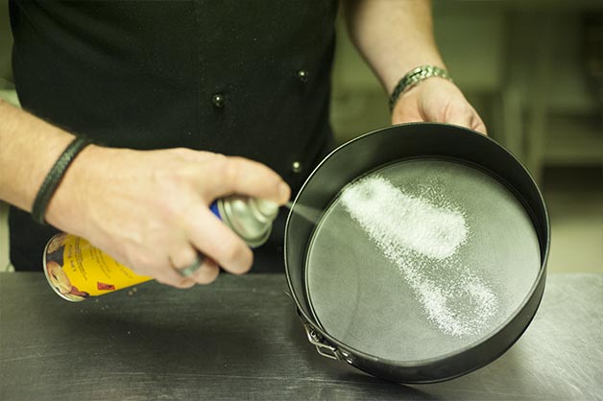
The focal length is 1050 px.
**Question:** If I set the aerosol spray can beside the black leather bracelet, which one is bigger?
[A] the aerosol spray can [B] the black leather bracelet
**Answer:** A

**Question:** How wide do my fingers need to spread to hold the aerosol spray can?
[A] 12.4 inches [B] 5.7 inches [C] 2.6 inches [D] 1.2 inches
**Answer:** C

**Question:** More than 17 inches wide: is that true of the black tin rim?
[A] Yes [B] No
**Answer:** B

